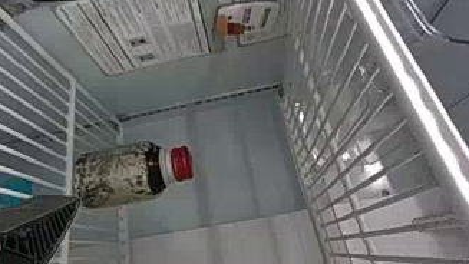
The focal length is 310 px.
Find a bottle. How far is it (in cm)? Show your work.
Location: (124, 174)
Edges: (75, 183), (191, 163)
Apparent size = √((191 - 75)² + (183 - 163)²) = 118 px
True size ≈ 12.8 cm
Distance from the camera = focal length · true size / apparent size = 310 · 12.8 / 118 = 33.6 cm
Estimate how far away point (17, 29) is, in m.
0.301
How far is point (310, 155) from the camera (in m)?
0.404
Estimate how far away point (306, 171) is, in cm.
43.7
